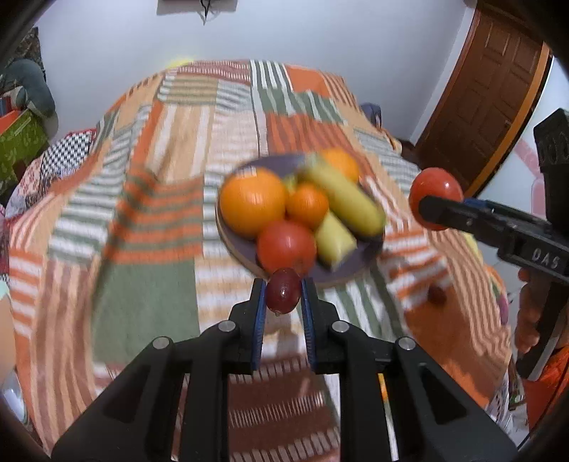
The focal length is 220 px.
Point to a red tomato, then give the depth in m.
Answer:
[286,247], 0.168 m

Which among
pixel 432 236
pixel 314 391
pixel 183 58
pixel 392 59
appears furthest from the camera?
pixel 392 59

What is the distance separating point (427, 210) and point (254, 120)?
12.85 inches

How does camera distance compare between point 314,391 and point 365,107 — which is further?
point 365,107

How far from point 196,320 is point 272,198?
12.4 centimetres

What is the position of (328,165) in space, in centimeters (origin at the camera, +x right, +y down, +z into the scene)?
(4.3, -6.5, 21.3)

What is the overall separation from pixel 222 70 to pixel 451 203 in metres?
0.524

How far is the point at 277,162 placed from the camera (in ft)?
0.930

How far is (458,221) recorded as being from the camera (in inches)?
4.12

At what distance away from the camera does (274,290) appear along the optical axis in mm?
113

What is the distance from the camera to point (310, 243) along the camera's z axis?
176 millimetres

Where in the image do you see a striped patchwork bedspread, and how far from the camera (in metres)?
[142,284], 0.165 metres

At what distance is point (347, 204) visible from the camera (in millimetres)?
214

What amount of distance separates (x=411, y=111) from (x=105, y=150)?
2246 mm

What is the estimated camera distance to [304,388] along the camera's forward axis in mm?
137

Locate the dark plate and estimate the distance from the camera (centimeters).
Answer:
[238, 245], 19.8 centimeters

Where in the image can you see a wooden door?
[491, 107]

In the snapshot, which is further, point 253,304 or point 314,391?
point 314,391

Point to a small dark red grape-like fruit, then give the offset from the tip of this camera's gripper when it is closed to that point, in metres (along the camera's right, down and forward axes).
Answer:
(283,291), offset (0.000, -0.002, -0.019)

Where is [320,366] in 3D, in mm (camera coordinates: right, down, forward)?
(12, 49, 66)

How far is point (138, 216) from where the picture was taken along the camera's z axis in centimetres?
20.3

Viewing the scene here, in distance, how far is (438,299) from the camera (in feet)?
0.648
